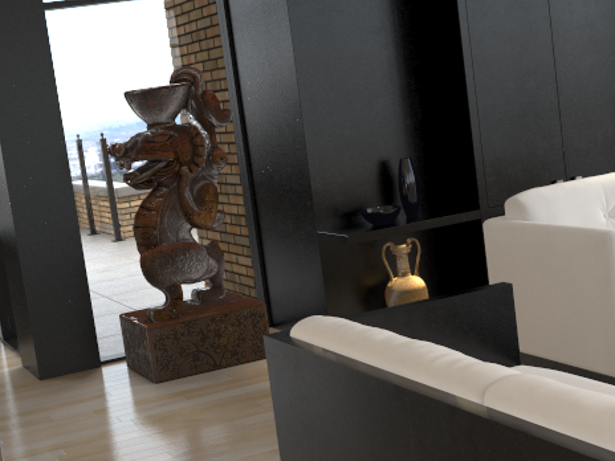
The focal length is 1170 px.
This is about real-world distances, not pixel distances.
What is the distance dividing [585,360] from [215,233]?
2829 mm

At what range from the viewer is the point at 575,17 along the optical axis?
20.9 ft

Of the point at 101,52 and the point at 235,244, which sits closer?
the point at 101,52

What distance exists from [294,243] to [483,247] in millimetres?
1010

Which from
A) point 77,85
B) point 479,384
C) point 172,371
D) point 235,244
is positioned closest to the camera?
point 479,384

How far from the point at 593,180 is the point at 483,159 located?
1152mm

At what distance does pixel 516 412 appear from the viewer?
2330 mm

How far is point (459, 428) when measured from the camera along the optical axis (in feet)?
7.99

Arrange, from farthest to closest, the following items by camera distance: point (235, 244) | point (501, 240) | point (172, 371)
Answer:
point (235, 244)
point (172, 371)
point (501, 240)

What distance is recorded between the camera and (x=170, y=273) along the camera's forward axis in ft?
19.8

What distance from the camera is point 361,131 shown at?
6.27 meters

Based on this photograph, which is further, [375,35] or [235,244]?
[235,244]

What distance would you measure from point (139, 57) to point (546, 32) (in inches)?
87.1

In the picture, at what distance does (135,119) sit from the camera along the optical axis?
6625 millimetres

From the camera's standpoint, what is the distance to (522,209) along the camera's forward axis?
491 centimetres

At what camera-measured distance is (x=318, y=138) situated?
617 cm

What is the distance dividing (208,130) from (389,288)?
4.15 feet

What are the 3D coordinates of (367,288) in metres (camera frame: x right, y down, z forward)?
(0.32, 0.31, 6.35)

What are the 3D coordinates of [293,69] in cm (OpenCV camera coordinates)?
(-8, -83, 611)

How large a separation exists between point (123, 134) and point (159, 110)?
63cm

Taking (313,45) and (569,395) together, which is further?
(313,45)

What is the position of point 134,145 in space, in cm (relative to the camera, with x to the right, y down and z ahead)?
(-90, -45, 604)

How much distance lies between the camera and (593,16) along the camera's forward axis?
6.42 metres
